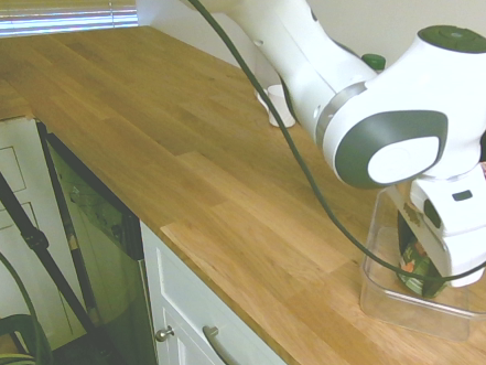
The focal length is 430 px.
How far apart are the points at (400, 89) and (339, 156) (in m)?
0.077
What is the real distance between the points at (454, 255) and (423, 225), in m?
0.078
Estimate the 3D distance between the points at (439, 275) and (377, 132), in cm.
25.4
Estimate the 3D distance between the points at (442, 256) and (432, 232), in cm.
3.1
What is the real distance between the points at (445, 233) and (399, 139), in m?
0.125
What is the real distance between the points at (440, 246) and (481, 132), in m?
0.136
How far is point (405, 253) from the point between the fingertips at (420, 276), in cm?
4.0
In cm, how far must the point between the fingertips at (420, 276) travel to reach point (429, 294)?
4.3
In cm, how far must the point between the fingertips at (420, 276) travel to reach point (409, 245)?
4.8
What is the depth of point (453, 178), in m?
0.449
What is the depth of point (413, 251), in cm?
64.3
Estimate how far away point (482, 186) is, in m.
0.456
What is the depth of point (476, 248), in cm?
45.5
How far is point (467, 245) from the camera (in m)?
0.453
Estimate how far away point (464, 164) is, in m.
0.442
